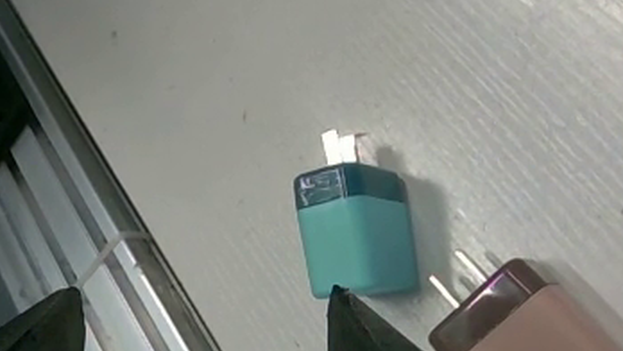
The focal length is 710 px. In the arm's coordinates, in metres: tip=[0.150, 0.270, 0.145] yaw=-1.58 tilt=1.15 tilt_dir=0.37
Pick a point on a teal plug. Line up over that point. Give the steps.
Teal plug: pixel (353, 217)
Spot straight below the gripper: (453, 309)
Error right in the image ~ -0.017 m
Error up in the image ~ 0.031 m
Image right, in the arm's axes = (cos(yaw), sin(yaw)) = (cos(-1.58), sin(-1.58)) = (-0.009, -1.000)
Image up, in the arm's axes = (-sin(yaw), cos(yaw)) = (1.000, -0.009)
Move = error right * image right + error up * image up = -0.017 * (-0.009, -1.000) + 0.031 * (1.000, -0.009) = (0.031, 0.017) m
Target = tip + move = (0.150, 0.270) + (0.031, 0.017) = (0.181, 0.287) m
Length of the move = sqrt(0.031**2 + 0.017**2) = 0.035 m
Already lined up (within 0.02 m)? 0.035 >= 0.02, so no
